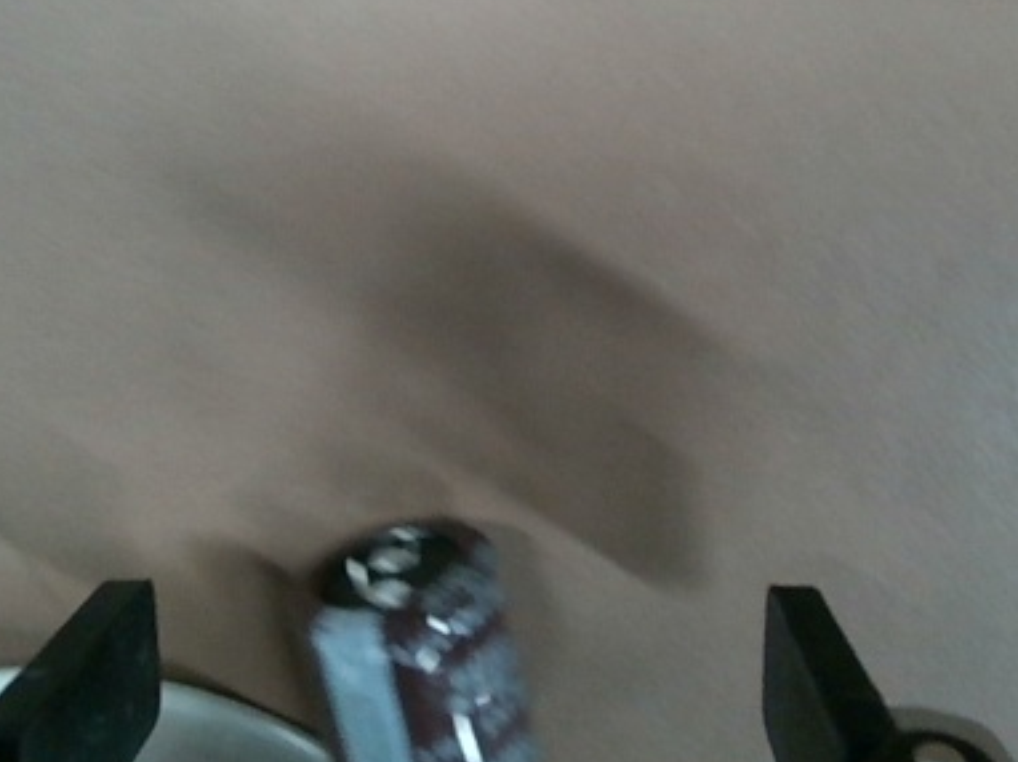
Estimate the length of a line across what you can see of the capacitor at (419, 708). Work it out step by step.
True span ≈ 2.8 cm
Edges: (333, 729), (523, 685)
Span in the image = sqrt((523 - 333)^2 + (729 - 685)^2) = 195 px
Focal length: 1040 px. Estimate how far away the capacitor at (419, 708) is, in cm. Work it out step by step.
Depth = focal length * true span / span in the image = 1040 * 2.8 / 195 = 14.9 cm
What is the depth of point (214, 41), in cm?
14.6
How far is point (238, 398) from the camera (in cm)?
15.8
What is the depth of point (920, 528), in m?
0.162
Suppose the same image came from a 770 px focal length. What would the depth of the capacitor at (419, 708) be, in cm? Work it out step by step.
Depth = focal length * true span / span in the image = 770 * 2.8 / 195 = 11.1 cm
